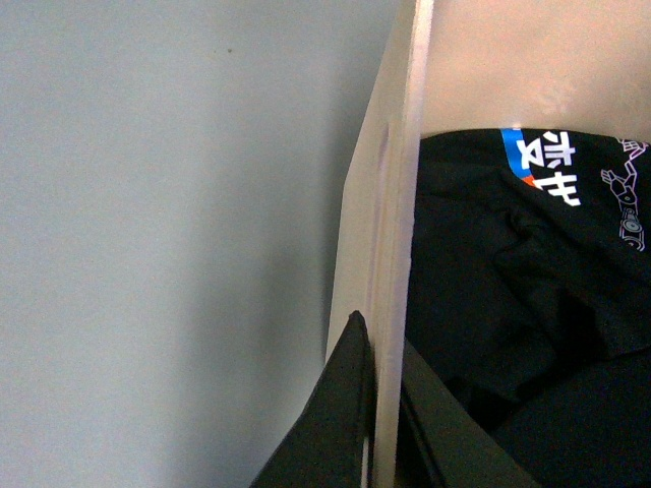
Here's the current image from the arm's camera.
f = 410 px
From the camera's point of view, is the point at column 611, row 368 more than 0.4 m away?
no
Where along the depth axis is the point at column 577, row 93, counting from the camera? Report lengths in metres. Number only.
0.244
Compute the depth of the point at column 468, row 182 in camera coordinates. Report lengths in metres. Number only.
0.269
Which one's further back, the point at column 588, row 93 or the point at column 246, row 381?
point at column 246, row 381
